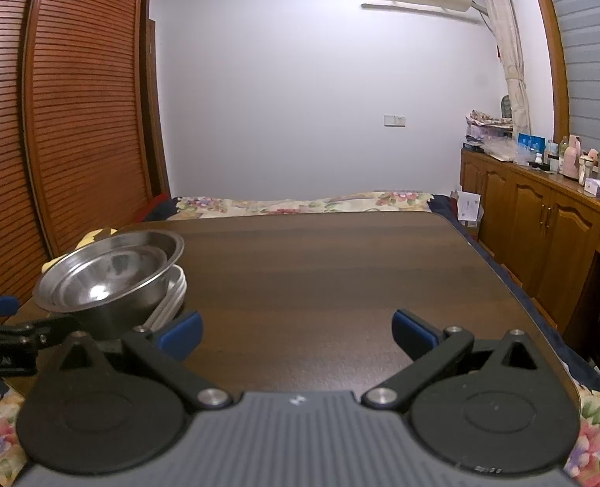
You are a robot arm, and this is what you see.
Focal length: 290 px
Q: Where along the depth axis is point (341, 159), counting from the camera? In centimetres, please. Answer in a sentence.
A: The depth is 220.0 cm.
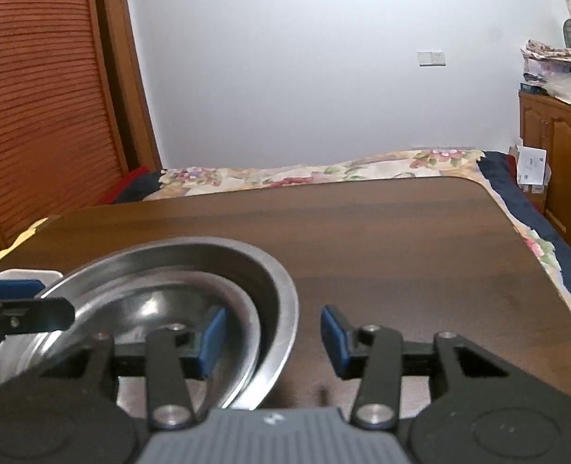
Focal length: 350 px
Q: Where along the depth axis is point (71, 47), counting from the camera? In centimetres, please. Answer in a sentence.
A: The depth is 101.4 cm.
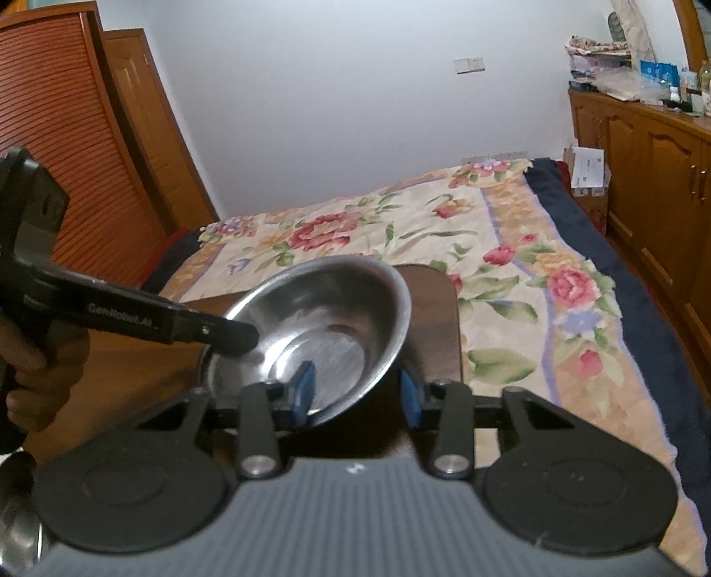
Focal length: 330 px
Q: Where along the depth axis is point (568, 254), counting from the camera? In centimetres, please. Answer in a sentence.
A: The depth is 61.9 cm.
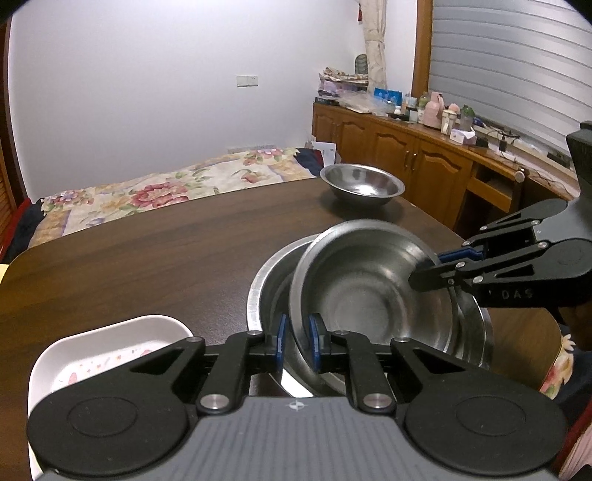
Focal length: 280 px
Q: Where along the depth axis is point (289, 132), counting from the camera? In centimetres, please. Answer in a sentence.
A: The depth is 220.6 cm.
